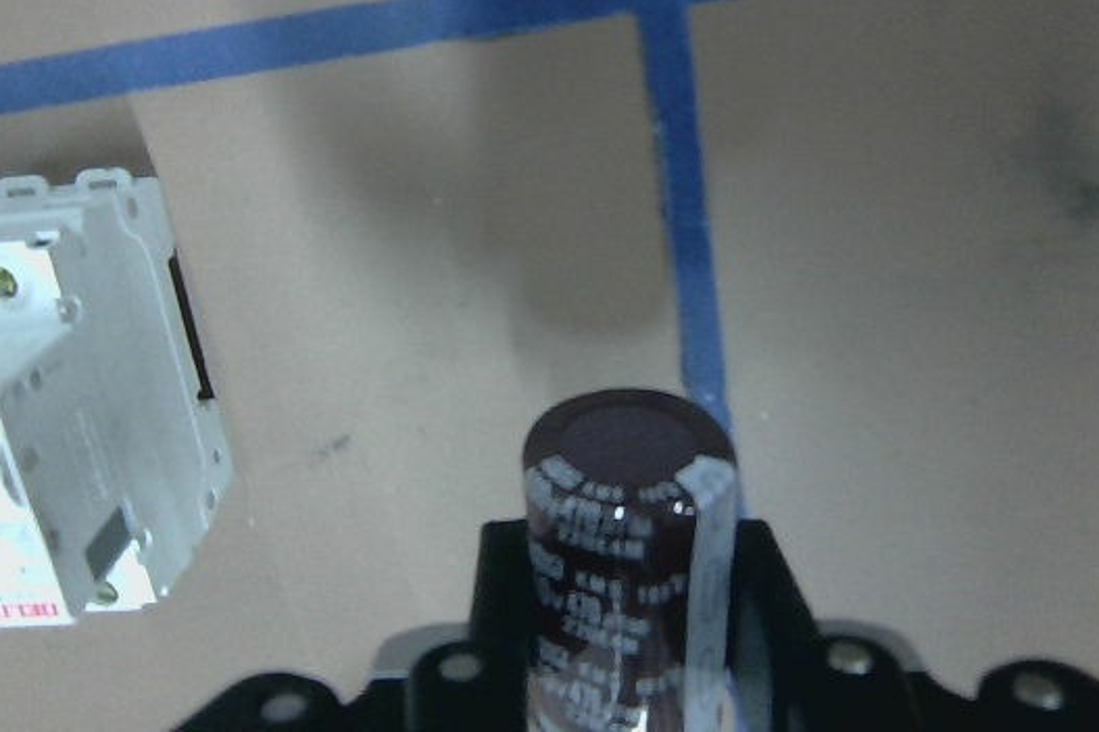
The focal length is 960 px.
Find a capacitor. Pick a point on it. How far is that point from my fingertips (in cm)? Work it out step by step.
Where the fingertips would meet: at (622, 581), depth ≈ 16.0 cm
Capacitor: at (628, 466), depth ≈ 13.5 cm
Forward = object depth - fingertip depth = 13.5 - 16.0 = -2.5 cm
Right of the fingertips ≈ -0.1 cm
Down from the fingertips ≈ -2.5 cm
Total distance = √(forward² + right² + down²) = √((-2.5)² + (-0.1)² + (-2.5)²) = 3.5 cm
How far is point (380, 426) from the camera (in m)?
0.220
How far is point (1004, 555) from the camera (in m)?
0.224
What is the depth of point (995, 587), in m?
0.227
